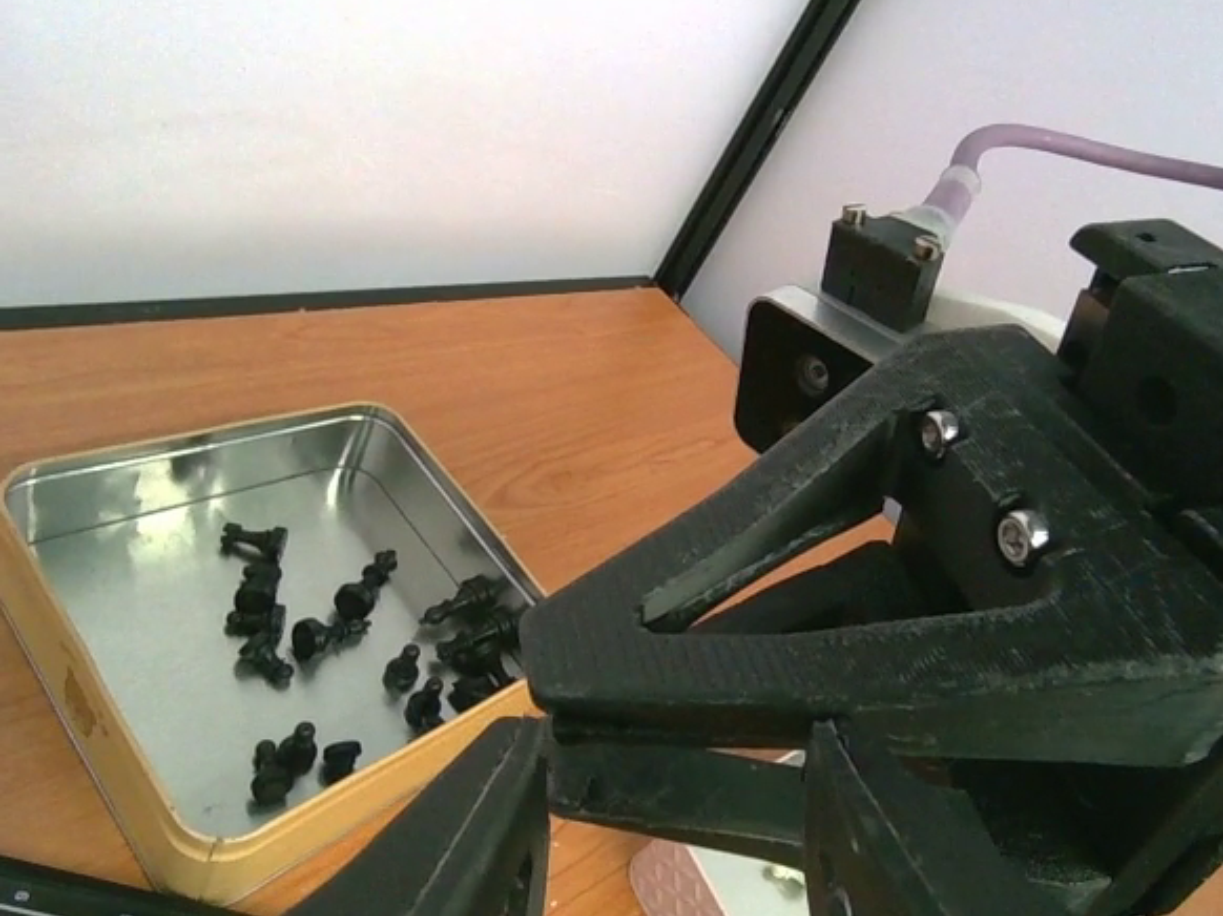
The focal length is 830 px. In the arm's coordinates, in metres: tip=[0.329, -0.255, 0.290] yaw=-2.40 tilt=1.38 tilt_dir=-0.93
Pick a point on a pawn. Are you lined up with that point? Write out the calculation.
Pawn: at (404, 669)
Spot straight below the gripper: (677, 773)
Error right in the image ≈ -0.012 m
Error up in the image ≈ 0.197 m
Image right, in the arm's axes = (cos(yaw), sin(yaw)) = (cos(-2.40), sin(-2.40)) = (-0.737, -0.675)
Image up, in the arm's axes = (-sin(yaw), cos(yaw)) = (0.675, -0.737)
Move = error right × image right + error up × image up = -0.012 × (-0.737, -0.675) + 0.197 × (0.675, -0.737) = (0.142, -0.137) m
Goal = tip + move = (0.329, -0.255) + (0.142, -0.137) = (0.471, -0.392) m
Length of the move = √(0.142² + (-0.137)²) = 0.197 m
Lined up (within 0.02 m)? 0.197 ≥ 0.02, so no
